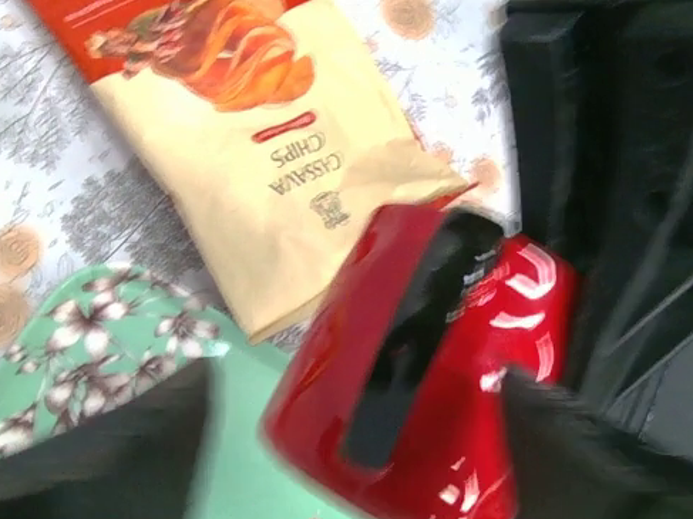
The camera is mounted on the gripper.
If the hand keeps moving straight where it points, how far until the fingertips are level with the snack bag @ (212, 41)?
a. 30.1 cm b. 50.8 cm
a
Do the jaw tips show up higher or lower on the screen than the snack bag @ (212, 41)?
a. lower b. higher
a
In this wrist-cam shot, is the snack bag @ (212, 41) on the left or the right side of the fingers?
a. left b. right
a
